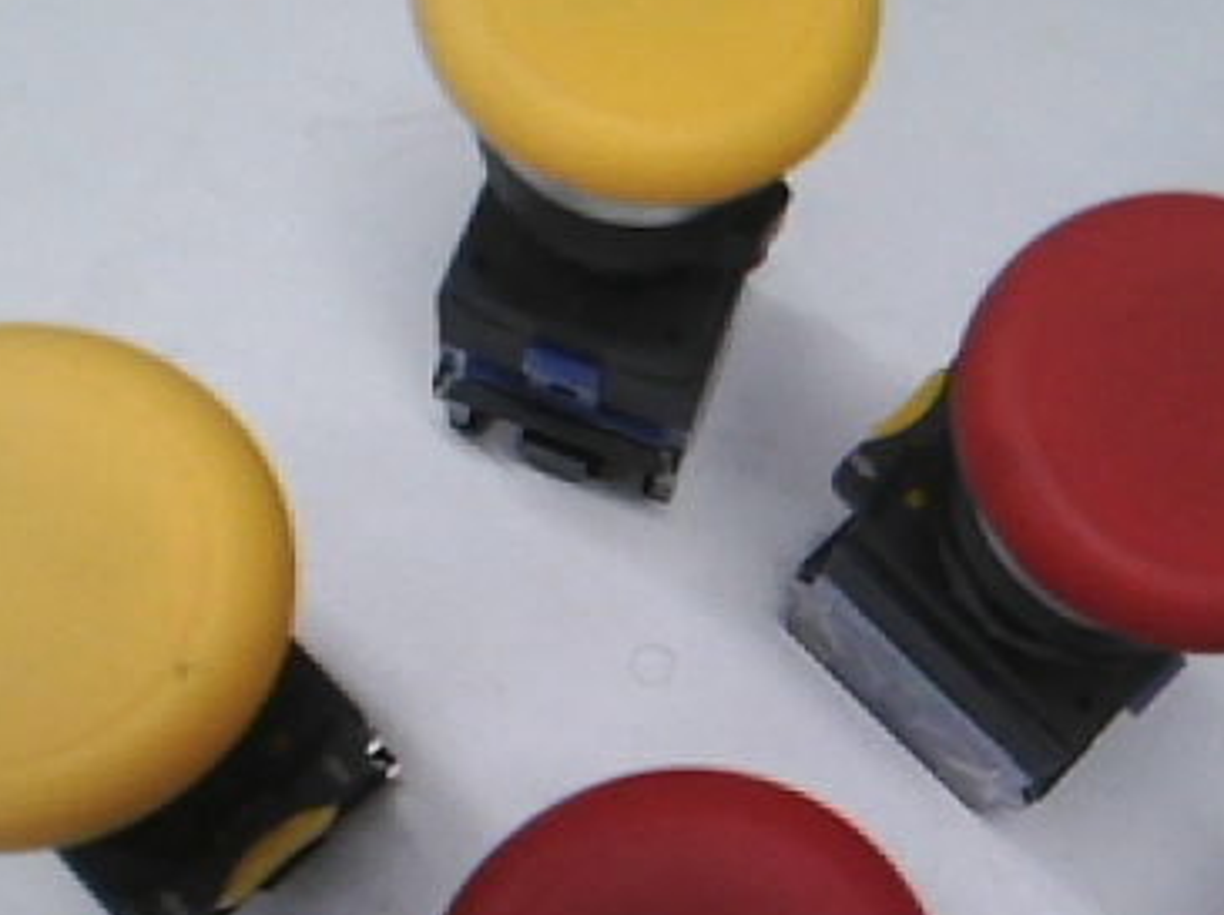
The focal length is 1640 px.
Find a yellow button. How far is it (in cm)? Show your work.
Pixel: (5, 598)
Edges: (8, 326), (8, 846)
Apparent size = 846 − 326 = 520 px
True size ≈ 3.8 cm
Distance from the camera = focal length × true size / apparent size = 1640 × 3.8 / 520 = 12.0 cm
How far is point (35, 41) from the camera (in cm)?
20.6
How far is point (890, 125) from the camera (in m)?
0.22
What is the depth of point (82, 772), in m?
0.11
